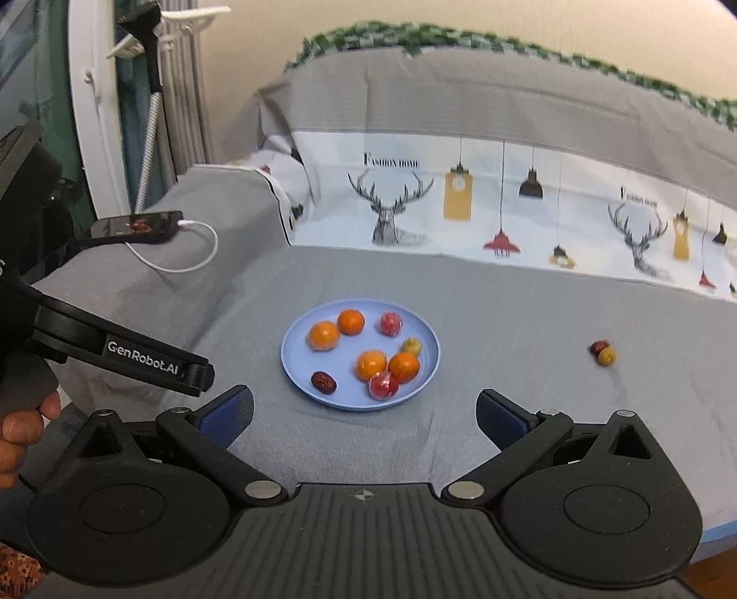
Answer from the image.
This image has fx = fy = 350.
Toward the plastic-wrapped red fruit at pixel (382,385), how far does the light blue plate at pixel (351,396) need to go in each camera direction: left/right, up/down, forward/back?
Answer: 3.4 cm to the right, 1.5 cm up, 1.5 cm back
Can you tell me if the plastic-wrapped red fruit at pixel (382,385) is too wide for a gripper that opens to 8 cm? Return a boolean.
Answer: false
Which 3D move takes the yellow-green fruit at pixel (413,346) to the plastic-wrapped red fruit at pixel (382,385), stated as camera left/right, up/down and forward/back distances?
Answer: 4.1 cm to the left, 3.7 cm down, 5.8 cm back
